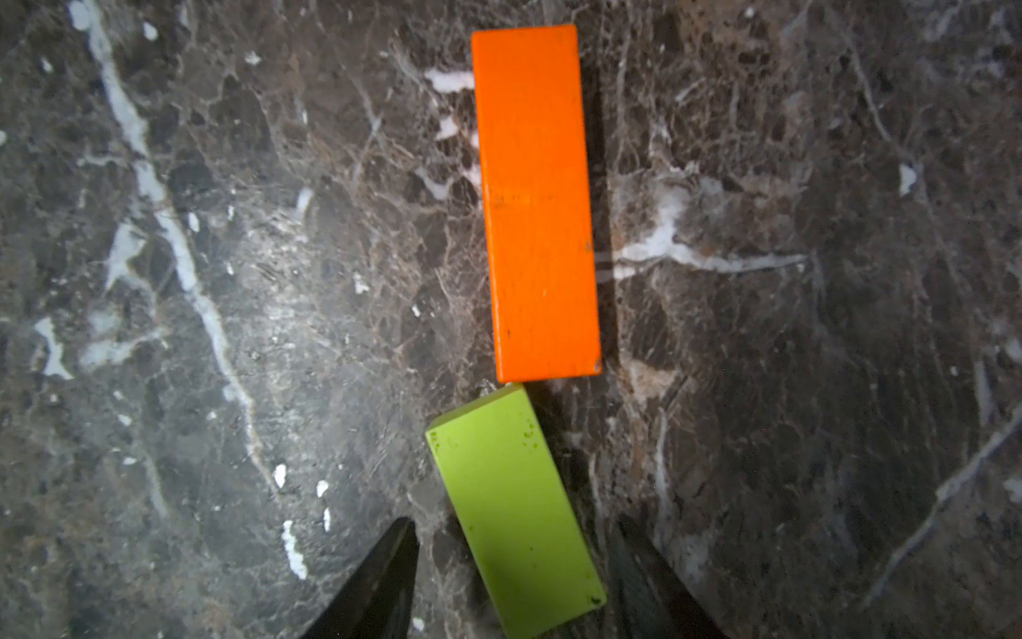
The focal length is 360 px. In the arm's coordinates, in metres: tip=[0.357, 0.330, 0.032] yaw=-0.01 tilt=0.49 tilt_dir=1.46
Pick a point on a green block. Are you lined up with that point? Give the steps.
Green block: pixel (487, 444)
Spot straight below the gripper: (508, 528)
Error right in the picture ≈ -0.006 m
Error up in the picture ≈ 0.021 m
Picture right, in the arm's axes = (cos(yaw), sin(yaw)) = (cos(-0.01), sin(-0.01)) = (1.000, -0.010)
Picture up, in the arm's axes = (-sin(yaw), cos(yaw)) = (0.010, 1.000)
Move = error right × picture right + error up × picture up = -0.006 × (1.000, -0.010) + 0.021 × (0.010, 1.000) = (-0.006, 0.021) m
New position = tip + move = (0.357, 0.330) + (-0.006, 0.021) = (0.351, 0.351) m
Distance to move = √((-0.006)² + 0.021²) = 0.022 m
Lined up (within 0.02 m)? 0.022 ≥ 0.02, so no
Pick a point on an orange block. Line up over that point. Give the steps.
Orange block: pixel (523, 60)
Spot straight below the gripper: (508, 528)
Error right in the picture ≈ 0.002 m
Error up in the picture ≈ 0.118 m
Picture right, in the arm's axes = (cos(yaw), sin(yaw)) = (cos(-0.01), sin(-0.01)) = (1.000, -0.010)
Picture up, in the arm's axes = (-sin(yaw), cos(yaw)) = (0.010, 1.000)
Move = error right × picture right + error up × picture up = 0.002 × (1.000, -0.010) + 0.118 × (0.010, 1.000) = (0.003, 0.118) m
New position = tip + move = (0.357, 0.330) + (0.003, 0.118) = (0.360, 0.448) m
Distance to move = √(0.003² + 0.118²) = 0.118 m
Lined up to begin with (within 0.02 m)? 0.118 ≥ 0.02, so no
